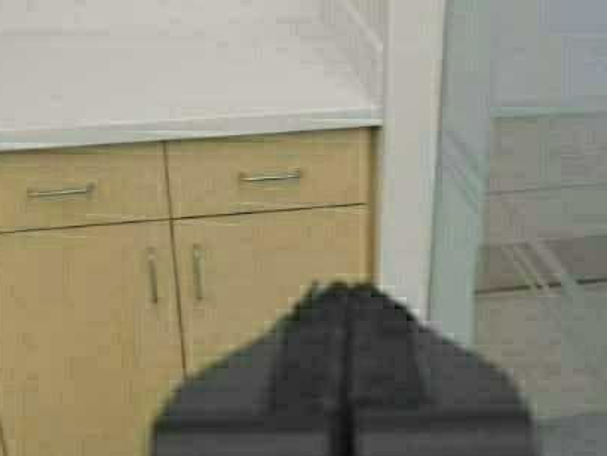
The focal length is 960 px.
Between pixel (391, 79) and pixel (137, 401), the lens is nearest to pixel (391, 79).
Pixel (349, 189) and pixel (20, 73) sit about 0.6m from each other.
The camera's distance to pixel (302, 33) is greater than its distance to pixel (349, 189) by 0.3m.
Seen from the camera, pixel (20, 73) lies at a depth of 1.7m.
From the look of it, pixel (336, 75) is 1.7m from the camera.
From where the picture was taken, pixel (110, 415) is about 1.7m away.
The distance of pixel (302, 33) from pixel (391, 79) is about 0.5m.
distance from pixel (336, 75) to pixel (137, 401) is roughly 0.7m
